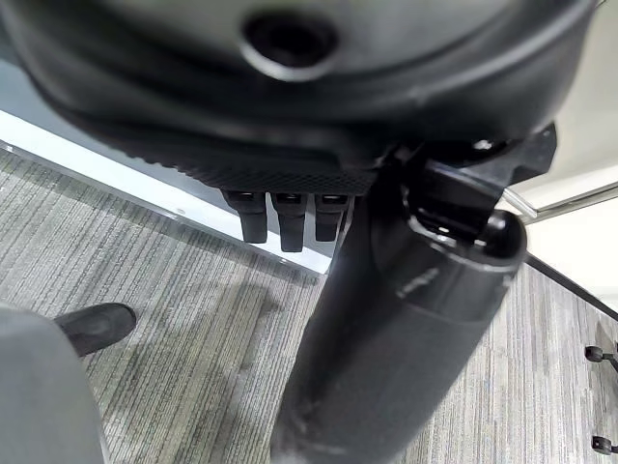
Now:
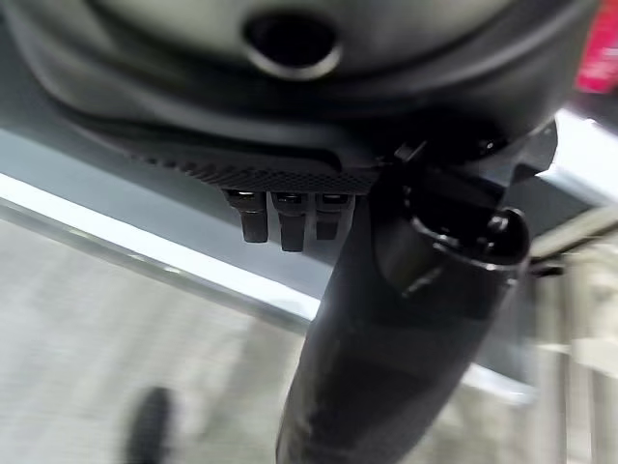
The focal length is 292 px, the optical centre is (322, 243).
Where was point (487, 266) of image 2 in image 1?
on the gripper
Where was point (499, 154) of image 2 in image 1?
on the gripper
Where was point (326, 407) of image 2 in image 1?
on the gripper
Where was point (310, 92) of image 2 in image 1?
on the gripper
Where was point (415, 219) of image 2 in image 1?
on the gripper
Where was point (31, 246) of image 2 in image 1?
out of view
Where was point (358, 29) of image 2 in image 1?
on the gripper
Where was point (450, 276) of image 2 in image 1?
on the gripper
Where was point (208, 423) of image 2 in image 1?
out of view
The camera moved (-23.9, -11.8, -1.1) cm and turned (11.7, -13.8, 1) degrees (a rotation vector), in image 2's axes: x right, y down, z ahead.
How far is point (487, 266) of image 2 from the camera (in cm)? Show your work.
Same point in image 1: it moves with the camera, so can't triangulate
Depth ≈ 5.3 cm
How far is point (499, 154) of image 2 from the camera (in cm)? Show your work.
Same point in image 1: it moves with the camera, so can't triangulate
Depth ≈ 6.0 cm
